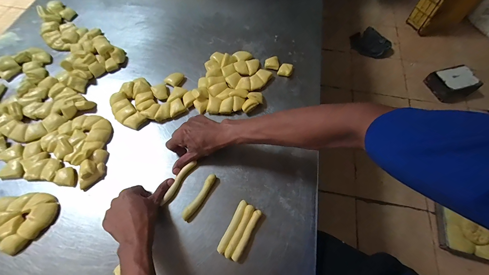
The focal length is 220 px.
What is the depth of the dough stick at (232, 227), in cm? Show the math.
Opposite edges: (245, 201), (219, 253)
Real size ≈ 11.5 cm
Size in the image = √((245 − 219)² + (253 − 201)²) = 58 px
Depth = focal length × real size / size in the image = 220 × 11.5 / 58 = 43.6 cm
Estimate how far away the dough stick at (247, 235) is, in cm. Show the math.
Opposite edges: (259, 209), (233, 261)
Real size ≈ 11.0 cm
Size in the image = √((259 − 233)² + (261 − 209)²) = 58 px
Depth = focal length × real size / size in the image = 220 × 11.0 / 58 = 41.7 cm
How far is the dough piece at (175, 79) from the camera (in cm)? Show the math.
Opposite edges: (164, 79), (184, 79)
Real size ≈ 5.5 cm
Size in the image = 184 − 164 = 20 px
Depth = focal length × real size / size in the image = 220 × 5.5 / 20 = 60.5 cm
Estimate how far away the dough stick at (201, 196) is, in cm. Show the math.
Opposite edges: (215, 175), (183, 219)
Real size ≈ 11.4 cm
Size in the image = √((215 − 183)² + (219 − 175)²) = 54 px
Depth = focal length × real size / size in the image = 220 × 11.4 / 54 = 46.4 cm
